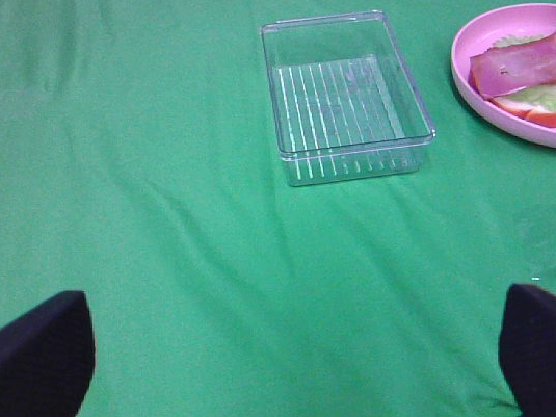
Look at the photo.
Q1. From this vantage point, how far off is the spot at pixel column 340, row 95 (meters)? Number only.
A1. 0.525

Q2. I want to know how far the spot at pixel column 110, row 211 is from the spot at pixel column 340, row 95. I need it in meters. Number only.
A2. 0.252

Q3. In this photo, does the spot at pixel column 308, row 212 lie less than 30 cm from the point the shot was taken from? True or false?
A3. False

